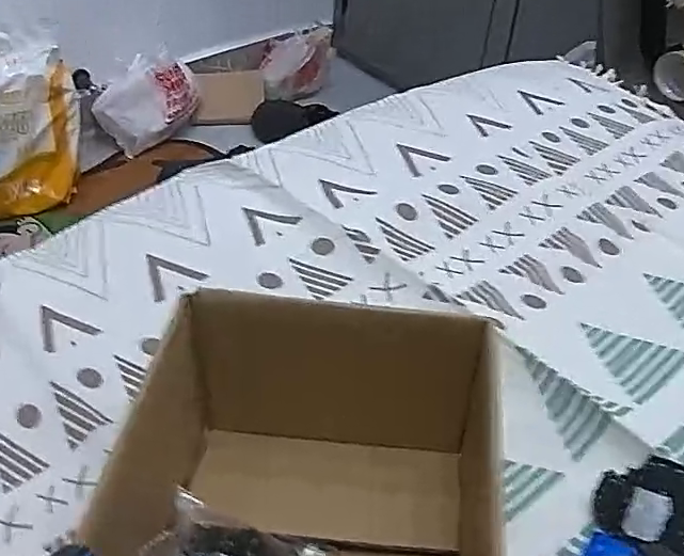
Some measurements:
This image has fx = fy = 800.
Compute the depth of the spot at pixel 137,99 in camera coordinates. about 55.5 in
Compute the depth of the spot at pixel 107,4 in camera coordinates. about 55.0 in
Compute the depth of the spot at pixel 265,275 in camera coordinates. about 20.8 in
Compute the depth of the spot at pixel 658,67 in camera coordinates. about 34.9 in
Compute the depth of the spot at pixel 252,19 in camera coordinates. about 65.3 in
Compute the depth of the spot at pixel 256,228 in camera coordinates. about 22.0 in
